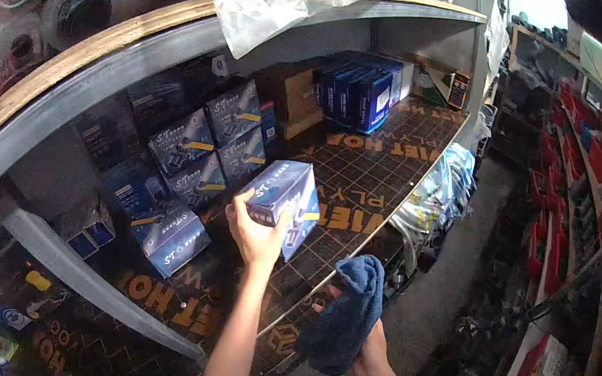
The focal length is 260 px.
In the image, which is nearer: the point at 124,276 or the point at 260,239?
the point at 260,239

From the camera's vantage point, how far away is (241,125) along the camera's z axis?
1.746 feet

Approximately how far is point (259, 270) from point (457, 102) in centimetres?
97.0

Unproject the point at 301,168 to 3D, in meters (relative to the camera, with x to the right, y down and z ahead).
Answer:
(0.001, -0.032, 0.419)

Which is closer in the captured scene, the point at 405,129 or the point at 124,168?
the point at 124,168

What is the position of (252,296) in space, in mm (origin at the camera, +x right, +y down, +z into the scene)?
(-64, 151, 325)

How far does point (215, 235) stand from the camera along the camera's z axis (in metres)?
0.516

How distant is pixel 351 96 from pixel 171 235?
1.945ft

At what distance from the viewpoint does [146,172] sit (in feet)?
1.623

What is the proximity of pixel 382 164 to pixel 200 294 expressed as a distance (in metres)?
0.527

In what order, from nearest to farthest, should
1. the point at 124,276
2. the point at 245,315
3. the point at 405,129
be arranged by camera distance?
the point at 245,315 < the point at 124,276 < the point at 405,129

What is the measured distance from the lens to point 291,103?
71.5 centimetres

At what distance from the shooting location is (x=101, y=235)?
1.534 ft

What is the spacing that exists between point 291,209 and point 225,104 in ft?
0.846

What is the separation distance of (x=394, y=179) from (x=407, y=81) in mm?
551

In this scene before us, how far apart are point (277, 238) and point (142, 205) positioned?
0.375 meters

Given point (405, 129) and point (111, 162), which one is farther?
point (405, 129)

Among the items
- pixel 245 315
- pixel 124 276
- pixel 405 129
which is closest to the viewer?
pixel 245 315

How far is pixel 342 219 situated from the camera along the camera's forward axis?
0.522m

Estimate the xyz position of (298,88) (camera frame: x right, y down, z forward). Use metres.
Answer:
(0.000, -0.297, 0.724)

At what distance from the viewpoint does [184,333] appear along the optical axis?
35.1 centimetres

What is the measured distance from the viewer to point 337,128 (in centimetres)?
79.3

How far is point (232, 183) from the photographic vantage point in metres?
0.601
